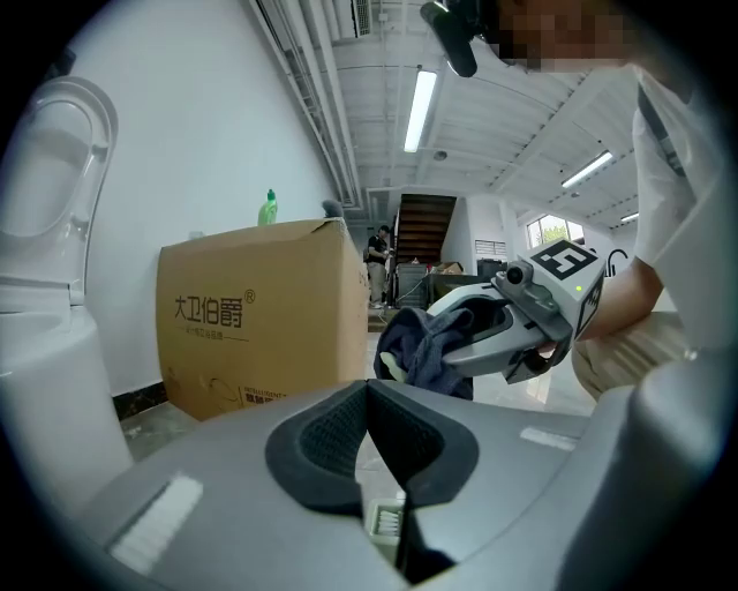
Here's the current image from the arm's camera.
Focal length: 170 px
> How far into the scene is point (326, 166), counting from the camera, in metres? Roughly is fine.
Looks like 2.51 m.
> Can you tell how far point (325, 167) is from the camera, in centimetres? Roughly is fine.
Estimated at 246 cm.
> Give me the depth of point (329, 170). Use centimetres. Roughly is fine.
It's roughly 262 cm from the lens.
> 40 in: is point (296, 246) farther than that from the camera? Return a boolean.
false
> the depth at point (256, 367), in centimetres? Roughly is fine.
It's 38 cm away.
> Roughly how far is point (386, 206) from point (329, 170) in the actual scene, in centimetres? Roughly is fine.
Estimated: 164 cm.
